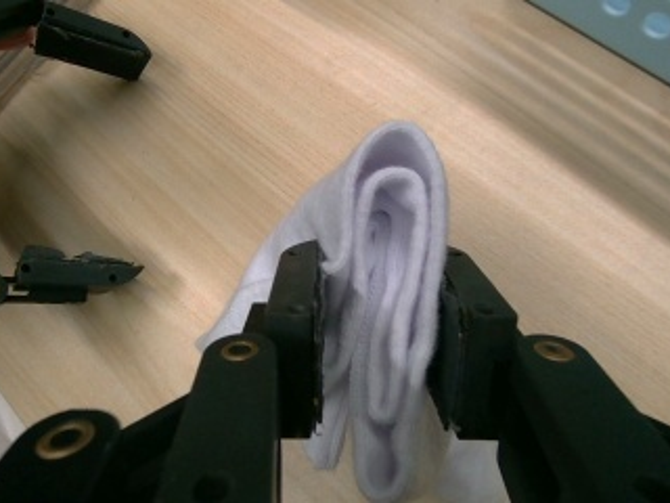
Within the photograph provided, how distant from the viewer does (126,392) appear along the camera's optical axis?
0.176m

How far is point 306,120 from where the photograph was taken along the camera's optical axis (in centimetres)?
18.7

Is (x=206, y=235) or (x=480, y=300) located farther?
(x=206, y=235)

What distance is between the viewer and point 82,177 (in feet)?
0.664

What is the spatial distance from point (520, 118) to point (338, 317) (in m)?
0.116

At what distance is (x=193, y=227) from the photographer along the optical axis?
186mm

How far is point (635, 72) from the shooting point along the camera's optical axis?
6.49 inches

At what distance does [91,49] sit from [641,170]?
0.214 meters

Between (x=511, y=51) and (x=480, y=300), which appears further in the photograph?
(x=511, y=51)

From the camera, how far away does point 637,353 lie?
0.146 meters

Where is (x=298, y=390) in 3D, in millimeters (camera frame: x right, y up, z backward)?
(-6, -24, -77)

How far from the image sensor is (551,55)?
17.2 cm

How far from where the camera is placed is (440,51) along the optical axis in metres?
0.182

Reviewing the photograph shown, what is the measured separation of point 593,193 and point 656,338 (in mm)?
51

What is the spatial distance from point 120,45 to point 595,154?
7.42 inches

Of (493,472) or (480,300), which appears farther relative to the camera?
(493,472)

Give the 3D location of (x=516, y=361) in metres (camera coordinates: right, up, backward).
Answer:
(0.029, -0.017, -0.072)
